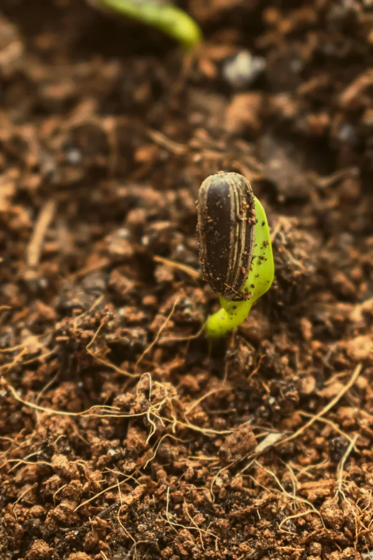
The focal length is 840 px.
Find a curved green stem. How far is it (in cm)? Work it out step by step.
Location: (252, 283)
Opposite edges: (222, 335), (264, 211)
Size in pixels = √((264 - 222)² + (335 - 211)²) = 131 px
Actual size ≈ 1.2 cm
Distance from the camera = focal length · actual size / size in pixels = 840 · 1.2 / 131 = 7.7 cm
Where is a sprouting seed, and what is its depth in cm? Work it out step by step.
Location: (233, 247)
Opposite edges: (228, 173), (237, 326)
Size in pixels = √((237 - 228)² + (326 - 173)²) = 153 px
Actual size ≈ 1.4 cm
Distance from the camera = focal length · actual size / size in pixels = 840 · 1.4 / 153 = 7.7 cm
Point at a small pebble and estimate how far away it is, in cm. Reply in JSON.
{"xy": [243, 69], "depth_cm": 11.4}
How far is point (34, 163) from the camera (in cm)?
10.7
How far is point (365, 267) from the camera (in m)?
0.099
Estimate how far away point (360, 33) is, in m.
0.107
